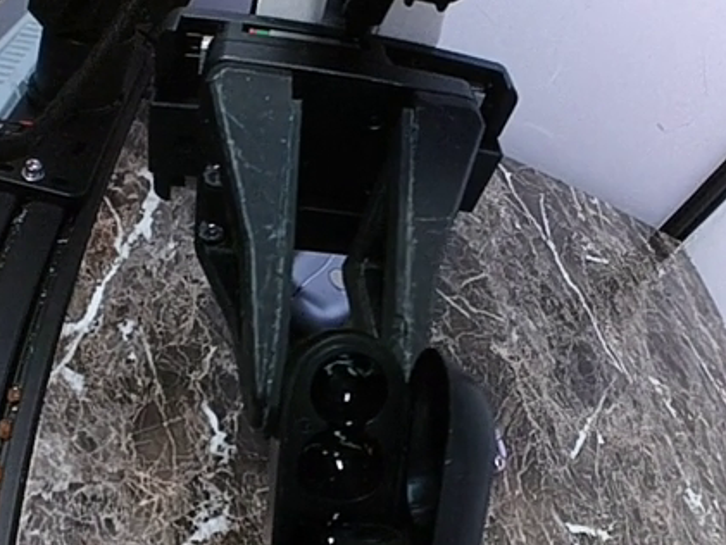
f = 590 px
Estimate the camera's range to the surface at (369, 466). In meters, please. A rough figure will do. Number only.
0.11
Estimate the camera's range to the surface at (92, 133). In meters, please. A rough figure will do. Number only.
0.35
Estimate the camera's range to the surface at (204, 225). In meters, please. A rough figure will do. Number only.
0.16
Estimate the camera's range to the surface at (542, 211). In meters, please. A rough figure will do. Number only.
0.59
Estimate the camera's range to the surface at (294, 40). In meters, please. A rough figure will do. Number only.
0.14
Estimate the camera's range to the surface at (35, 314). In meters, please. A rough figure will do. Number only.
0.26
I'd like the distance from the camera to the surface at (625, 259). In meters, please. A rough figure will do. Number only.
0.61
